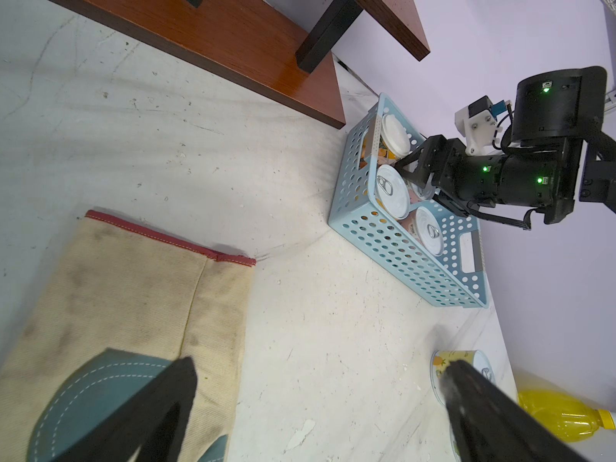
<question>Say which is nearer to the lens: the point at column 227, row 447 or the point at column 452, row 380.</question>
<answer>The point at column 452, row 380</answer>
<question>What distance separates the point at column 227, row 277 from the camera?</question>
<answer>Approx. 22.5cm</answer>
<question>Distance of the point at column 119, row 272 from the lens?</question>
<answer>Approx. 18.8cm</answer>
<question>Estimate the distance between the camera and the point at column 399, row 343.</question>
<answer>Approx. 36.5cm</answer>
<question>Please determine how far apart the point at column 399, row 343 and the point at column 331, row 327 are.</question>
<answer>Approx. 13.1cm</answer>
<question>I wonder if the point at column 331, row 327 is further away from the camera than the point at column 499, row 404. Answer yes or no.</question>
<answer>Yes</answer>
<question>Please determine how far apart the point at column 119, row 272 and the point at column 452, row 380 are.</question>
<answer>Approx. 20.7cm</answer>
